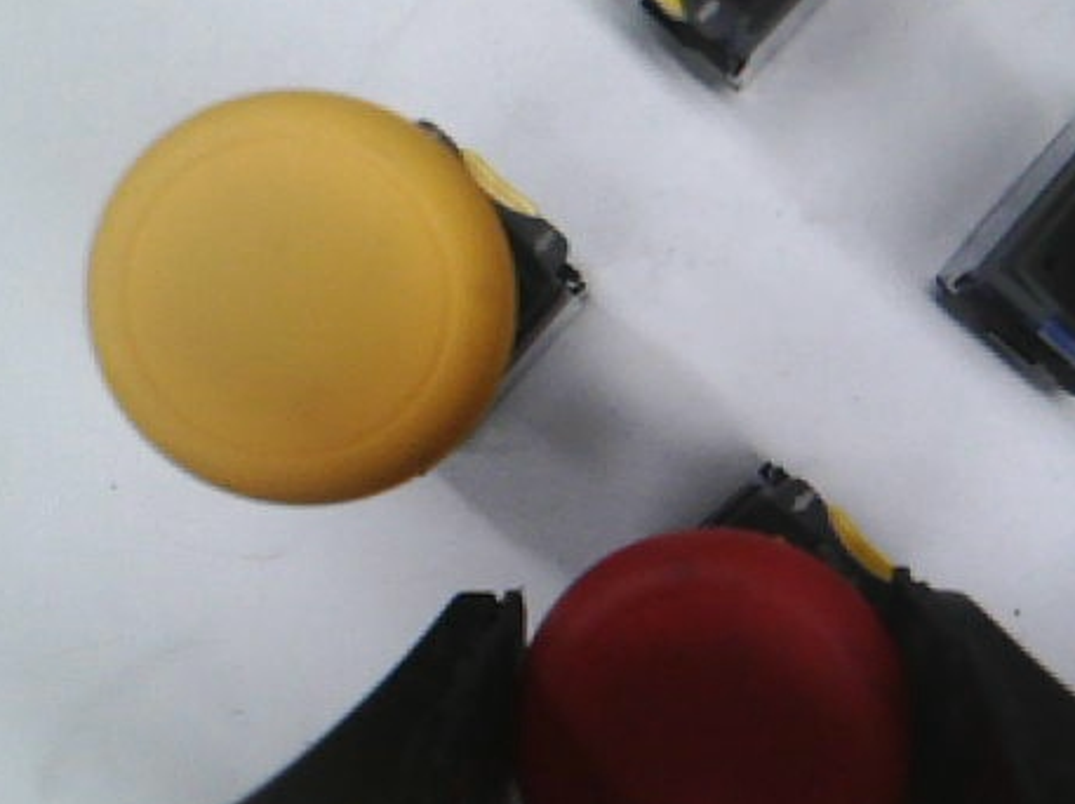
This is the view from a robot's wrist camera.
Let me check the distance from the red button at (713, 734) to the yellow button at (306, 292). [cm] Just the number.
5.4

would the yellow button at (306, 292) be more than 1.9 cm across
Yes.

How far away does the yellow button at (306, 292) sit from the point where this was shot, in cm? Just the number.
10.4

